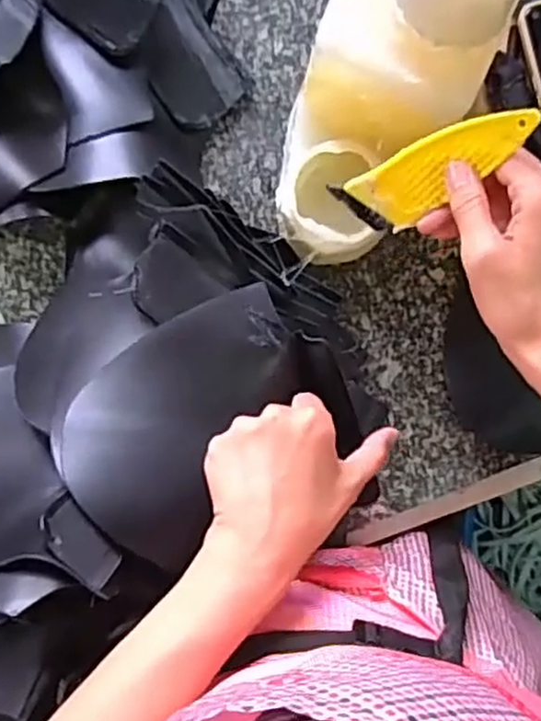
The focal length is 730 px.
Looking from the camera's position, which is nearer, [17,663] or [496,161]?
[496,161]

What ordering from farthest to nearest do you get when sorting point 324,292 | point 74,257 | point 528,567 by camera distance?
point 528,567
point 74,257
point 324,292

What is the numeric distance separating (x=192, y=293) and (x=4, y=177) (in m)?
0.157

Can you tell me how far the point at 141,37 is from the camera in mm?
524

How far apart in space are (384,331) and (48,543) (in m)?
0.287

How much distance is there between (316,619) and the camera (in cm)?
42.9

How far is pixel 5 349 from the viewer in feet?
1.804

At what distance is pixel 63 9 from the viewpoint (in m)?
0.525

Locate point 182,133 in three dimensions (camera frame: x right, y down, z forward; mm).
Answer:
(-63, -161, 551)

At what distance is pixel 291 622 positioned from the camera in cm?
42.5

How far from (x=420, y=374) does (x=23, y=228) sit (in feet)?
1.038

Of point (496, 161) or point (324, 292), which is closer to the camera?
point (496, 161)

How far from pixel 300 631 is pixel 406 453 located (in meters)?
0.183

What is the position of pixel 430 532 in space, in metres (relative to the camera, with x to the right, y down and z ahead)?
(0.127, 0.138, 0.560)

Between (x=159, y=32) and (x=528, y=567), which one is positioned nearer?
(x=159, y=32)

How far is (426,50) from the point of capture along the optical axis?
17.47 inches

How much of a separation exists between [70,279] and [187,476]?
177 millimetres

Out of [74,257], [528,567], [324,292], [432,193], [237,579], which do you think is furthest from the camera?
[528,567]

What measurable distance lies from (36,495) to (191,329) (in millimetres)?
148

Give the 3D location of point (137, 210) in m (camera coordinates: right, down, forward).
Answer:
(-0.088, -0.098, 0.506)

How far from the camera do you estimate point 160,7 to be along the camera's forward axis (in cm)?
52.3

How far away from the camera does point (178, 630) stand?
1.237 ft

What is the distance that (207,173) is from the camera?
0.562 meters
